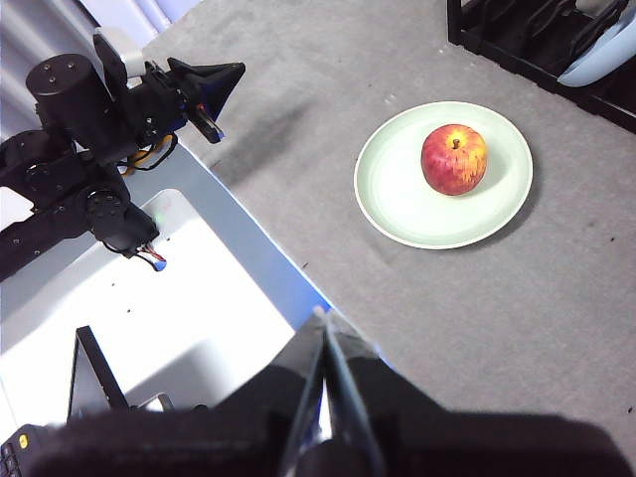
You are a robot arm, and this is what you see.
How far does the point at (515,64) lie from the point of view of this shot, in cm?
56.7 centimeters.

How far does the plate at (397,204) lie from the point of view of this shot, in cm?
54.0 centimeters.

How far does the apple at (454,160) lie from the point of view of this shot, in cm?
46.8 centimeters.

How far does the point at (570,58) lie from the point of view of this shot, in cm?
51.9 centimeters.

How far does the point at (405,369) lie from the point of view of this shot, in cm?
45.9 centimeters.

